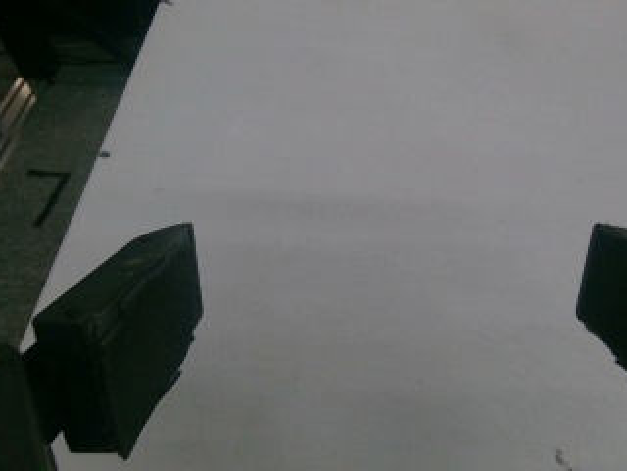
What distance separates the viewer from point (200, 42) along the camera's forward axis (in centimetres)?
23.0

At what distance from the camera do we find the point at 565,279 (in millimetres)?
149

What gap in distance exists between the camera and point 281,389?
126 mm

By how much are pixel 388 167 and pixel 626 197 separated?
0.105 metres

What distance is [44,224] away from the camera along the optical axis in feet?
3.232

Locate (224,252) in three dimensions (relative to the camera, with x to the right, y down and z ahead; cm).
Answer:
(-3.1, 0.6, 15.4)

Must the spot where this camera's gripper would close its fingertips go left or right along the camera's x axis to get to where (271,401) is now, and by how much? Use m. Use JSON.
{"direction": "left", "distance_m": 0.030}

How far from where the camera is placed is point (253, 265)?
151mm

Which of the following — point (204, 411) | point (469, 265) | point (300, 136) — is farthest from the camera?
point (300, 136)

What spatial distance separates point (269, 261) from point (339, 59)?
13.1 cm

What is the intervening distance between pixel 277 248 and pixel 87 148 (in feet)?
3.682

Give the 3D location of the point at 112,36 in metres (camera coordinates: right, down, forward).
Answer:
(-0.501, -0.499, 1.099)

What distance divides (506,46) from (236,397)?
9.54 inches

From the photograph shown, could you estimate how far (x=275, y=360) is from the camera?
0.131 metres

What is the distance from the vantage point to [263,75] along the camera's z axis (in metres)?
0.215

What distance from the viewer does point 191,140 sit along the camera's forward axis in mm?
187

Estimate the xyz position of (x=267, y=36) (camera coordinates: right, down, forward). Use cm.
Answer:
(-2.5, -11.0, 23.6)

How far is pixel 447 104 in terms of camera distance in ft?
0.680

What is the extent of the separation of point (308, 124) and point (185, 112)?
0.183 ft

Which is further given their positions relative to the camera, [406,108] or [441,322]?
[406,108]

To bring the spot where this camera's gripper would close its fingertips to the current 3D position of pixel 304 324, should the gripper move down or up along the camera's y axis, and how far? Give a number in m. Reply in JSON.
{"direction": "down", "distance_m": 0.027}

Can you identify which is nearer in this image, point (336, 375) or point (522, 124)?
point (336, 375)

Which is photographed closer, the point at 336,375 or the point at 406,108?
the point at 336,375

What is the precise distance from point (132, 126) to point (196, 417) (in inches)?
5.04

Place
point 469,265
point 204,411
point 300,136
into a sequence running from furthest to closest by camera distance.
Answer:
point 300,136, point 469,265, point 204,411

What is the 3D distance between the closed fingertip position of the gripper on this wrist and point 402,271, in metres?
0.043

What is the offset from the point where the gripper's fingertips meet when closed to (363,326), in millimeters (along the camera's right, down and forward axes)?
(-2, 28, 27)
